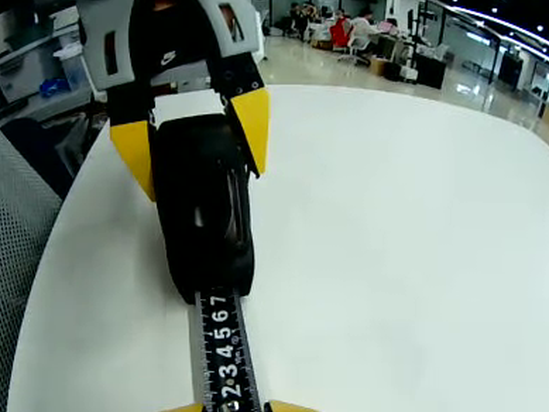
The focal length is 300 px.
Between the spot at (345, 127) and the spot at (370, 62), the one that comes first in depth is the spot at (345, 127).
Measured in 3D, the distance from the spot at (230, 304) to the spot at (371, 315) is 0.081 meters.
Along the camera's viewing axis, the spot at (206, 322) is 0.132 meters out.
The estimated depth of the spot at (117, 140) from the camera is 0.140 meters.
